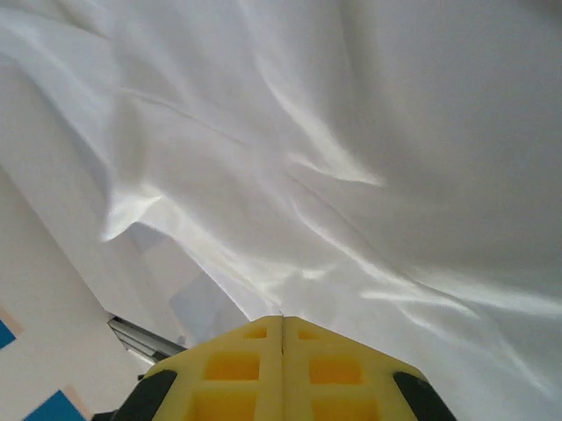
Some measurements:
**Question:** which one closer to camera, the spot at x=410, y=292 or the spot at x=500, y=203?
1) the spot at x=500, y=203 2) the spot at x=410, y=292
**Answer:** 1

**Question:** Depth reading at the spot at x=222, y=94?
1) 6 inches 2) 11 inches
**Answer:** 1

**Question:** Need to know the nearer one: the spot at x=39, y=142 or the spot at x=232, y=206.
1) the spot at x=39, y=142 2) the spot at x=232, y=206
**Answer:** 2

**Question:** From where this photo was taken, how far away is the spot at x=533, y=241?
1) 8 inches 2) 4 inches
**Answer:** 2

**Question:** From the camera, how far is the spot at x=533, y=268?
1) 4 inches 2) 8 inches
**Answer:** 1

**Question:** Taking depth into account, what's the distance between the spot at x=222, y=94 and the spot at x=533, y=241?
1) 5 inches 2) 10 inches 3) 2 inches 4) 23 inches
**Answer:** 1

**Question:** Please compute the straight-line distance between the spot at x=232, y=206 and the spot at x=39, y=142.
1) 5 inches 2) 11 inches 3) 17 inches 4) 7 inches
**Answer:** 2

